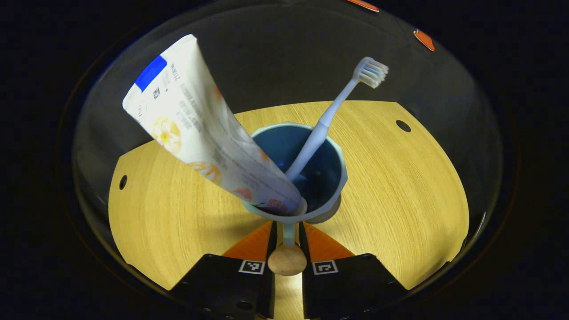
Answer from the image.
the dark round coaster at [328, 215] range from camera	21.2 cm.
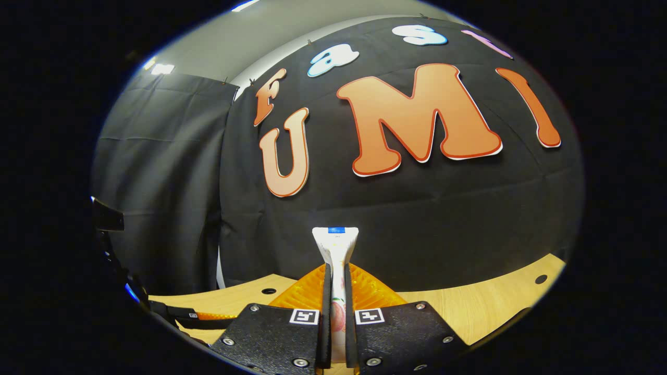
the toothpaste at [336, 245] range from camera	15.6 cm.
